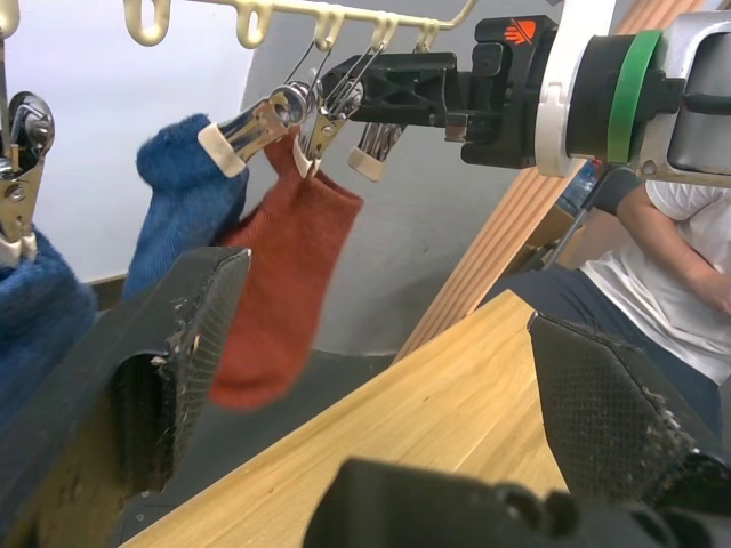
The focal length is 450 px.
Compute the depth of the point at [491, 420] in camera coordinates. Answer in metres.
0.411 metres
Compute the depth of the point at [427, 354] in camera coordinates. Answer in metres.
0.485 metres
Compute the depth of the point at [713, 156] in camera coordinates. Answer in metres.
0.157 metres
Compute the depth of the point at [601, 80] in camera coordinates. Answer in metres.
0.163 metres
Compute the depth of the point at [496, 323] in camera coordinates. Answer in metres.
0.552 metres
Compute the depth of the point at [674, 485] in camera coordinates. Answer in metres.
0.063 metres
